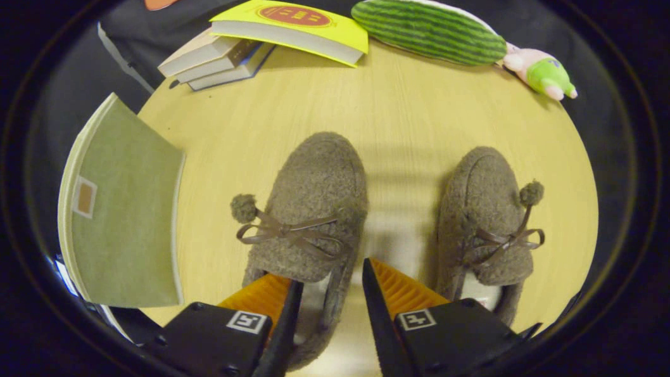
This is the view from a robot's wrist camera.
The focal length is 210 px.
Prompt: In this photo, does the pale wooden table near (399, 106) lie less than 60 cm from the point the shot was taken from? Answer yes or no.
Response: Yes.

Prompt: In this photo, does the spot at pixel (377, 132) lie less than 33 cm from the point the shot was taken from? Answer yes or no.
Response: Yes.

Prompt: In this photo, does the spot at pixel (411, 105) lie less than 14 cm from the point the shot was taken from? Answer yes or no.
Response: No.

Prompt: In this photo, does the spot at pixel (405, 63) lie less than 19 cm from the point the shot was taken from? Answer yes or no.
Response: No.

